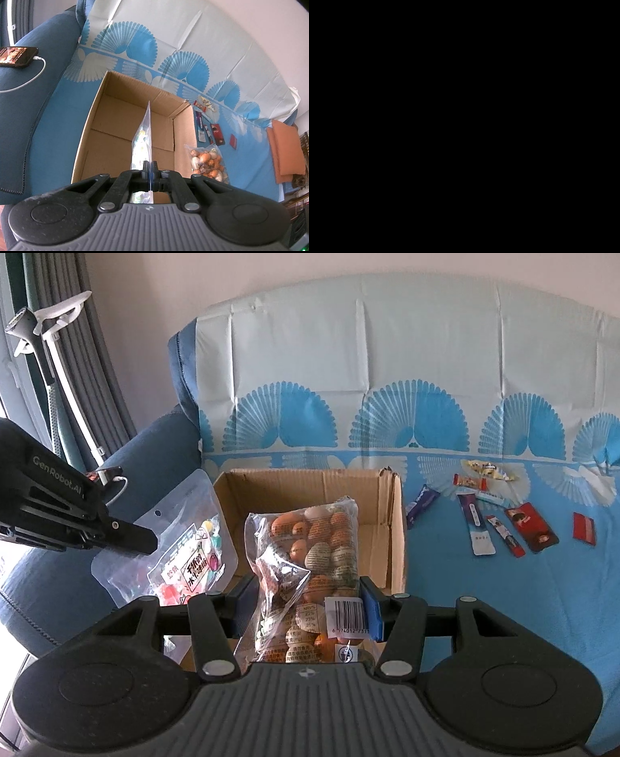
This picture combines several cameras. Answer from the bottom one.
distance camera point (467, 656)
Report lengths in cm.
5.5 cm or so.
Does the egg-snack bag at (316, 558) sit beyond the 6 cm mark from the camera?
Yes.
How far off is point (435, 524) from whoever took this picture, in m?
Roughly 0.509 m from the viewpoint.
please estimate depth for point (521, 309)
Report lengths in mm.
Point (521, 309) sits about 455 mm away.
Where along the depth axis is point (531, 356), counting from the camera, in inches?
About 19.6 in from the camera.
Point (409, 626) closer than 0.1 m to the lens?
Yes.
